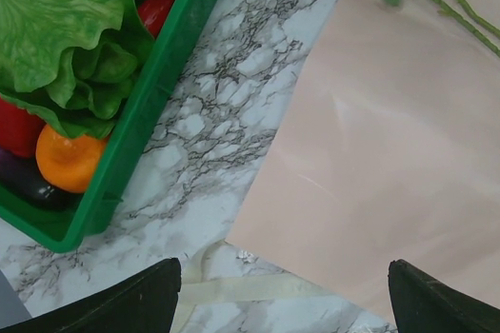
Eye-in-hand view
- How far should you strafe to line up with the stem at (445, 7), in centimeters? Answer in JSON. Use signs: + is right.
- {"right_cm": 14.1}
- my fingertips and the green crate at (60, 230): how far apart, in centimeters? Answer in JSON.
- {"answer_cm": 32.5}
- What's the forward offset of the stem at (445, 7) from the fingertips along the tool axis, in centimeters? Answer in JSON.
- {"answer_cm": 28.5}
